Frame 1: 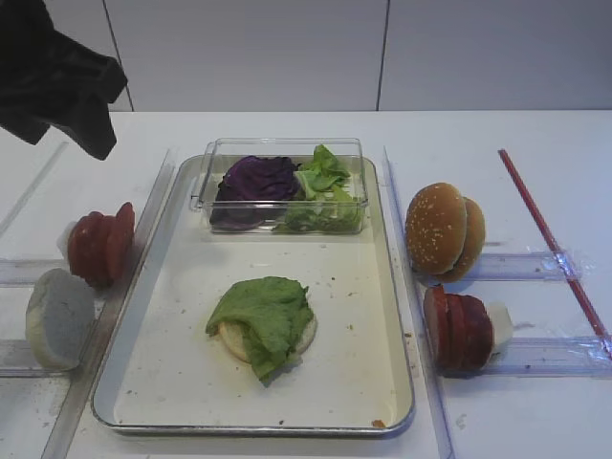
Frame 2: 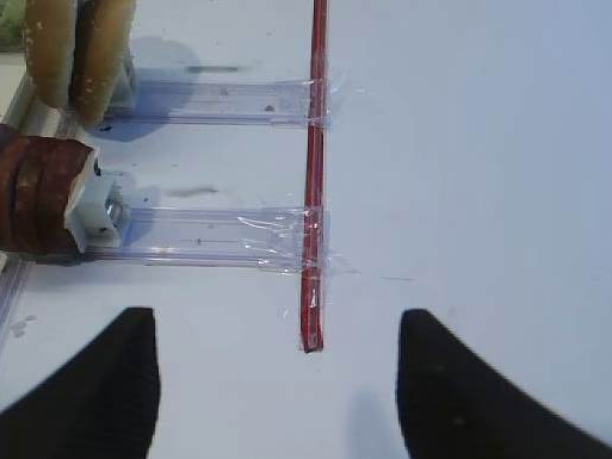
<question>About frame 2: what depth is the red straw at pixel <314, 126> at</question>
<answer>362 millimeters</answer>
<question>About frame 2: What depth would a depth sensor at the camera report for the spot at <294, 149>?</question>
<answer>353 millimeters</answer>
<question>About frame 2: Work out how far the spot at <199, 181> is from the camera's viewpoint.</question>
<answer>342 millimeters</answer>
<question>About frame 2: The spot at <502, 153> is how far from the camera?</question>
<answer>350 millimeters</answer>
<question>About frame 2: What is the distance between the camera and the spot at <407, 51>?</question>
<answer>399 millimeters</answer>
